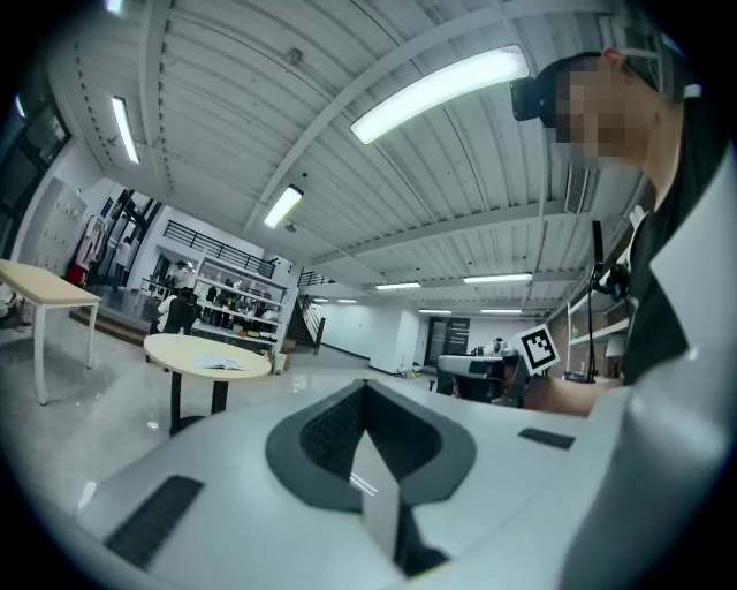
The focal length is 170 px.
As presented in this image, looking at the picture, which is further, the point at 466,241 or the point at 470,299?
the point at 470,299

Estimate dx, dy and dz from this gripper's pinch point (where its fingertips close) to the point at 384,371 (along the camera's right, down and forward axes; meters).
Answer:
(0.585, 2.624, 5.685)

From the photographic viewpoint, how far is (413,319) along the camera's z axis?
624.5 centimetres

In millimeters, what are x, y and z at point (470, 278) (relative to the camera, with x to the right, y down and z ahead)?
(1956, -323, 3010)

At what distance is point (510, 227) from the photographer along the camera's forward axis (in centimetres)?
196.7

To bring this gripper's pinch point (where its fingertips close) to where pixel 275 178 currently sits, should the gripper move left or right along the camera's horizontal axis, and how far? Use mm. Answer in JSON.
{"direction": "left", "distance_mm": 1120}

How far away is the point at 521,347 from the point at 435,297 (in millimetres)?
5972

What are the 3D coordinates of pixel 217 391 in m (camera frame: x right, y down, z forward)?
(-1.035, 0.663, 0.888)

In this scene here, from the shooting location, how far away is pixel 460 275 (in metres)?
3.804

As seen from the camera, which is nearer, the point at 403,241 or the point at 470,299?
the point at 403,241

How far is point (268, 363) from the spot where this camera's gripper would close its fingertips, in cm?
156.8

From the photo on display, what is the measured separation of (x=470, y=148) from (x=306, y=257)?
164.45 inches

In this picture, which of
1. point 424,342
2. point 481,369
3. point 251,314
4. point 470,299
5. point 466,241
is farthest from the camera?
point 424,342

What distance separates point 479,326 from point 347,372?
16.552 ft

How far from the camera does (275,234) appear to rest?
11.789ft

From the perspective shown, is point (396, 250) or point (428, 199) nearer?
point (428, 199)

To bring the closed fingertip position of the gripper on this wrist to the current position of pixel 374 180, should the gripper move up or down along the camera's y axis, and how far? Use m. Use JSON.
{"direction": "up", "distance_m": 1.426}

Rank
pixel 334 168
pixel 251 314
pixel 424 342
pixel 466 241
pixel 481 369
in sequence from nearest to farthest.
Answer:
pixel 481 369, pixel 334 168, pixel 466 241, pixel 251 314, pixel 424 342

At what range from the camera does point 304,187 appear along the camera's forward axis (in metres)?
2.107

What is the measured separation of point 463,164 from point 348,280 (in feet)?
14.662

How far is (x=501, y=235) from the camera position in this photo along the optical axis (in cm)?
218.5

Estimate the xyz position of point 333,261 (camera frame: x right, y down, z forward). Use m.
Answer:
(-0.781, -0.797, 3.949)

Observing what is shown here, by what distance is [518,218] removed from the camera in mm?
1576

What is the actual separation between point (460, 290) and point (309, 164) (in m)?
4.737

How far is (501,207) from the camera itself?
1.722 metres

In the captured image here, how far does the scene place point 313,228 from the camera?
3.160 m

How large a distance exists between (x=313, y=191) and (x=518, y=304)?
19.494ft
